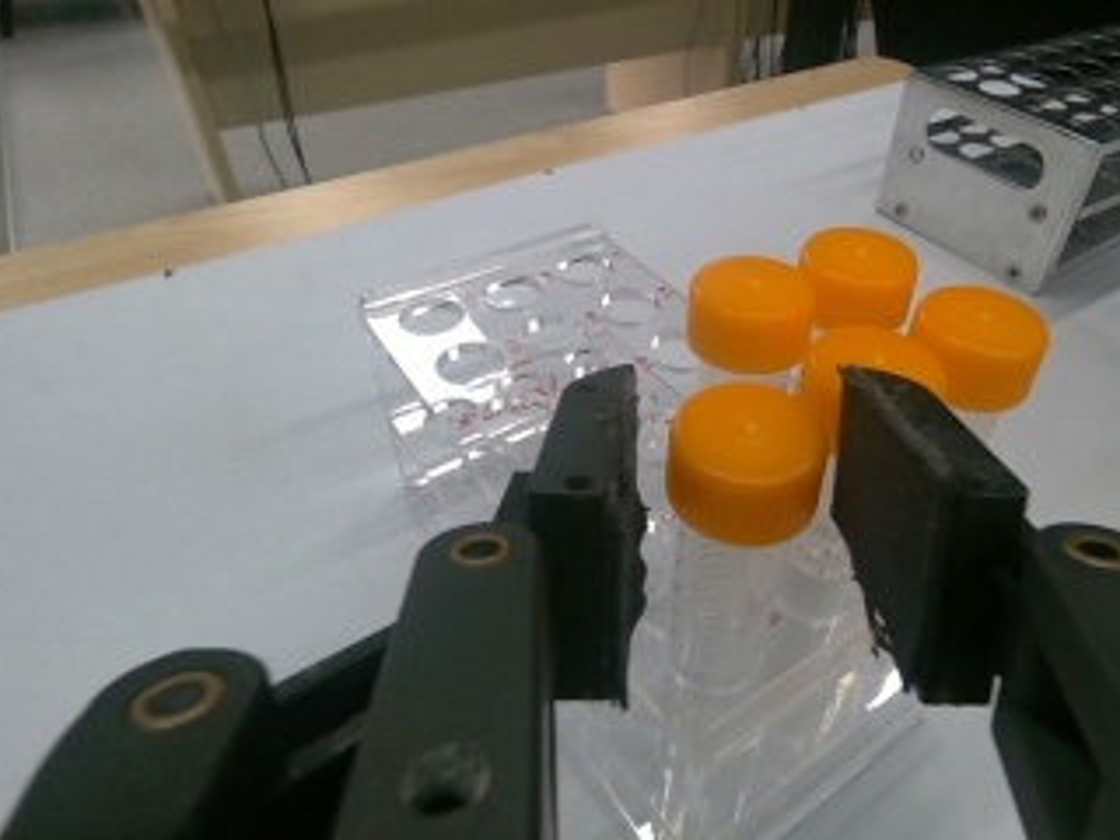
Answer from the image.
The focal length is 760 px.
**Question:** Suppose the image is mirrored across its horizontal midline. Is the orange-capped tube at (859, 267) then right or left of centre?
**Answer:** right

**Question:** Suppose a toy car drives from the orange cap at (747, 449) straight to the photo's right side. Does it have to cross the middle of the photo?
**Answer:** no

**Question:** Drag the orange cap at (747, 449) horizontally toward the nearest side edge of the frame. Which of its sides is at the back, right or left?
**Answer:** left

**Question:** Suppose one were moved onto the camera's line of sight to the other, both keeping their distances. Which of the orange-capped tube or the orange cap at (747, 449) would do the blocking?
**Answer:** the orange cap

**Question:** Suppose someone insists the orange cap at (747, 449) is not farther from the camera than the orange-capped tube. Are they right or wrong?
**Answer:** right

